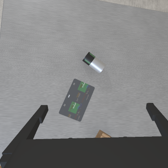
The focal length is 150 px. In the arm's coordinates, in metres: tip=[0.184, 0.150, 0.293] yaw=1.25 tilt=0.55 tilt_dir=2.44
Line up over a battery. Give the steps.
Battery: at (94, 62)
Going straight down, the gripper lands at: (78, 99)
Offset right in the image ≈ 0.033 m
Offset up in the image ≈ 0.082 m
Image right, in the arm's axes = (cos(yaw), sin(yaw)) = (cos(1.25), sin(1.25)) = (0.315, 0.949)
Image up, in the arm's axes = (-sin(yaw), cos(yaw)) = (-0.949, 0.315)
Move = offset right × image right + offset up × image up = 0.033 × (0.315, 0.949) + 0.082 × (-0.949, 0.315) = (-0.067, 0.057) m
New position = tip + move = (0.184, 0.150) + (-0.067, 0.057) = (0.117, 0.207) m
Length of the move = √((-0.067)² + 0.057²) = 0.088 m
Lined up before the move (within 0.02 m)? 0.088 ≥ 0.02, so no
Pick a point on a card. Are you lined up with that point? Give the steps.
Card: at (77, 100)
Going straight down, the gripper lands at: (78, 99)
Offset right in the image ≈ -0.003 m
Offset up in the image ≈ -0.003 m
Image right, in the arm's axes = (cos(yaw), sin(yaw)) = (cos(1.25), sin(1.25)) = (0.315, 0.949)
Image up, in the arm's axes = (-sin(yaw), cos(yaw)) = (-0.949, 0.315)
Move = offset right × image right + offset up × image up = -0.003 × (0.315, 0.949) + (-0.003) × (-0.949, 0.315) = (0.002, -0.004) m
New position = tip + move = (0.184, 0.150) + (0.002, -0.004) = (0.186, 0.146) m
Length of the move = √(0.002² + (-0.004)²) = 0.004 m
Lined up (within 0.02 m)? 0.004 < 0.02, so yes
